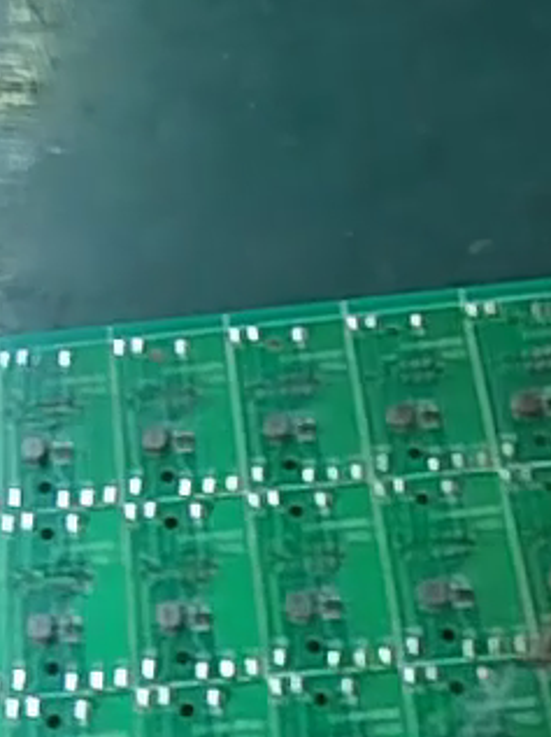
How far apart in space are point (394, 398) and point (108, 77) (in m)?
0.104

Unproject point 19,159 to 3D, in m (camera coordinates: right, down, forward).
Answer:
(-0.055, -0.045, 0.277)

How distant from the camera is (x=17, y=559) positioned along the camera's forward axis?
8.82 inches

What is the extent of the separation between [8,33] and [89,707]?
0.501 ft

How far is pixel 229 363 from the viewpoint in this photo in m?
0.237

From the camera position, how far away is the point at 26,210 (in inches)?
10.70

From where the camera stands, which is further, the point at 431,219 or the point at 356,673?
the point at 431,219

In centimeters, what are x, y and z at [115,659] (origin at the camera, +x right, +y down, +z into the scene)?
(-2.6, 4.7, 21.8)

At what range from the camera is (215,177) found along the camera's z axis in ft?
0.910

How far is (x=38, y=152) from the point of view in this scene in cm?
27.7

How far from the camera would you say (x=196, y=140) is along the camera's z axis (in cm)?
28.1

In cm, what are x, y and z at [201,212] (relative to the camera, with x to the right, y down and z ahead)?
(-1.5, -3.2, 27.3)

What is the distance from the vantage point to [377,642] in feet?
0.721

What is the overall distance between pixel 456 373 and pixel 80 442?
6.7 cm

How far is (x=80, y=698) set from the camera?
0.705ft

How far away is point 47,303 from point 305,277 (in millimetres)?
52

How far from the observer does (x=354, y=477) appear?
0.230 meters

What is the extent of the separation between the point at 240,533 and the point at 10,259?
0.080m

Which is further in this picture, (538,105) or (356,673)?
(538,105)

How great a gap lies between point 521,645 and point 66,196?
0.126m

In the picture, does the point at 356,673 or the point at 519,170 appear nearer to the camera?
the point at 356,673
